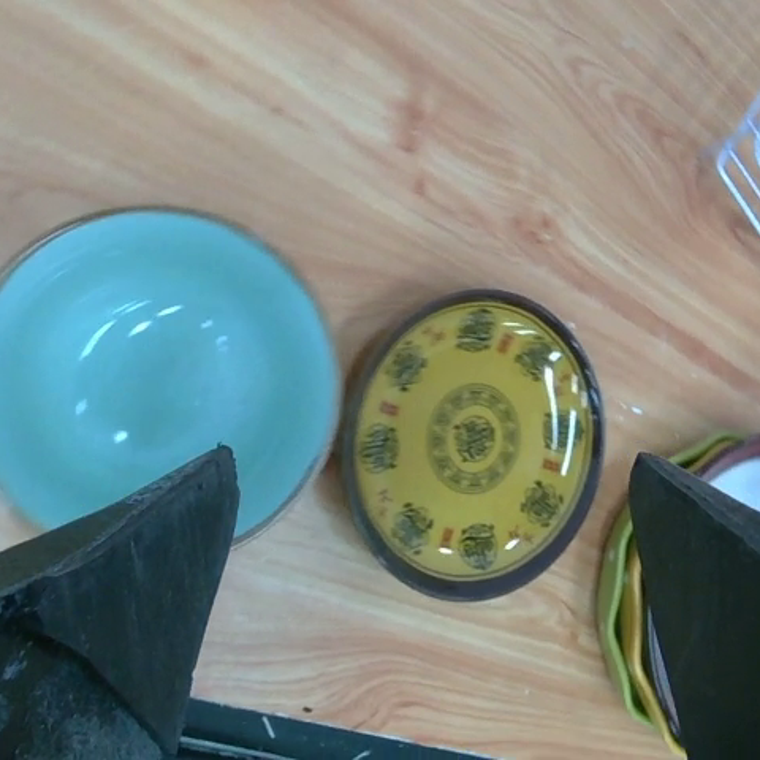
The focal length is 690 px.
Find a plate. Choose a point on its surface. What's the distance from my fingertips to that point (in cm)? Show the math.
Where the fingertips would meet: at (433, 467), depth ≈ 14.9 cm
Plate: at (471, 450), depth ≈ 34.3 cm
Ahead = object depth - fingertip depth = 34.3 - 14.9 = 19.4 cm
Right of the fingertips ≈ 1.7 cm
Down from the fingertips ≈ 1.4 cm
Straight-line distance = √(ahead² + right² + down²) = √(19.4² + 1.7² + 1.4²) = 19.5 cm
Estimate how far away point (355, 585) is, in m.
0.325
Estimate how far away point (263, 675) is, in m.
0.305
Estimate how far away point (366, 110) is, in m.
0.326
